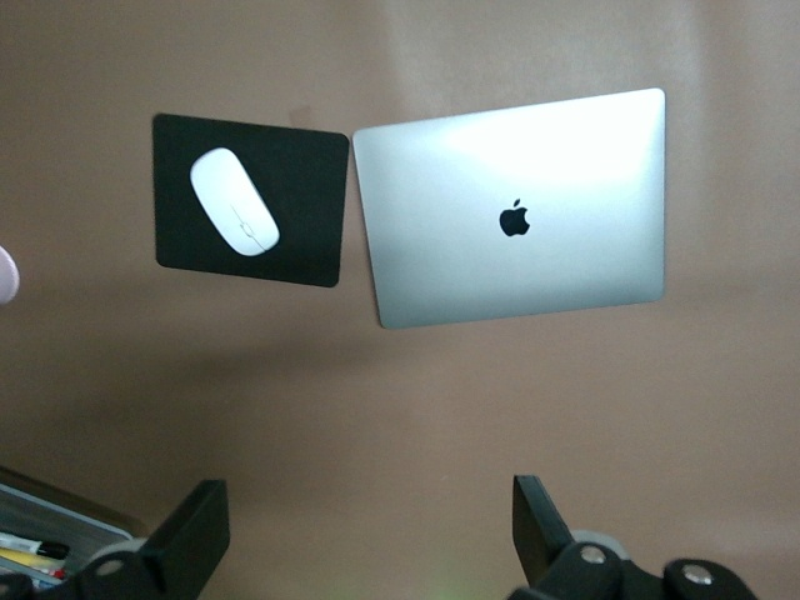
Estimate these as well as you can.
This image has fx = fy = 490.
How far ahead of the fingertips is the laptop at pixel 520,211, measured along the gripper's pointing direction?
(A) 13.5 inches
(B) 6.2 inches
(A)
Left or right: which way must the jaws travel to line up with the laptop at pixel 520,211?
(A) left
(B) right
(B)
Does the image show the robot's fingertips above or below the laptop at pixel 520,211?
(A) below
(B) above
(A)
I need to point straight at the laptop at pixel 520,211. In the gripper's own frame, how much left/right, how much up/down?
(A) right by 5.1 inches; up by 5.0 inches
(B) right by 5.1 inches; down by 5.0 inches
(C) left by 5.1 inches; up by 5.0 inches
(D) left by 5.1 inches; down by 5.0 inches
(A)
